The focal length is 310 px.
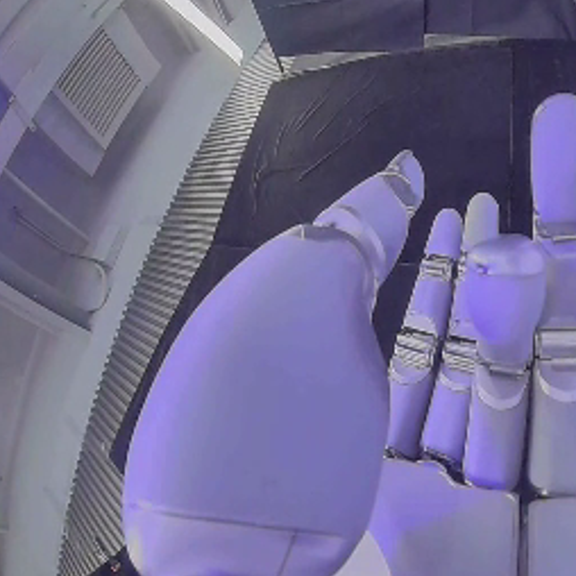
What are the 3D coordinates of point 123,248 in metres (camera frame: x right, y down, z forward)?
(-1.034, -0.188, 1.823)

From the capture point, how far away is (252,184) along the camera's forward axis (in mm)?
1388

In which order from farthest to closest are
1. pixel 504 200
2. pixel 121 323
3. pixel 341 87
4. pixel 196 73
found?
pixel 196 73 → pixel 121 323 → pixel 341 87 → pixel 504 200

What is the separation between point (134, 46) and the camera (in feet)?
6.25

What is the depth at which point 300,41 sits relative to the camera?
1373mm

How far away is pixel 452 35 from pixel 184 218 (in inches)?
58.75

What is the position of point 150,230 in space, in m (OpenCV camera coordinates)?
(-0.854, -0.276, 1.837)

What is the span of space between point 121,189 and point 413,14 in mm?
1911

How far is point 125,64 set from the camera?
6.230 ft

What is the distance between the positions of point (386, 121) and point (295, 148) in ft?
1.36

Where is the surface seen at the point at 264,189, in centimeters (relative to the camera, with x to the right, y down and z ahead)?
(-10.8, -33.8, 131.9)

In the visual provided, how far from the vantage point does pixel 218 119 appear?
1962 millimetres

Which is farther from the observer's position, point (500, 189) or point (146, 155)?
point (146, 155)

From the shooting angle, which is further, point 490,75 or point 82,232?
point 82,232

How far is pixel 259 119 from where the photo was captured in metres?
1.61

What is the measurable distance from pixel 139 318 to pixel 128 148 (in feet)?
3.56

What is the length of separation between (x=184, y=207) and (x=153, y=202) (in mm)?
332

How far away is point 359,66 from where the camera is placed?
1273 mm

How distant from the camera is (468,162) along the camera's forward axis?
79.1cm

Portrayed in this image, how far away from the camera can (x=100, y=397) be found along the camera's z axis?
1.49m

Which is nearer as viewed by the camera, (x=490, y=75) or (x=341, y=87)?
(x=490, y=75)

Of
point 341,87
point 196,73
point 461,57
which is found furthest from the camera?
point 196,73

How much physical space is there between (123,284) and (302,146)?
1220mm
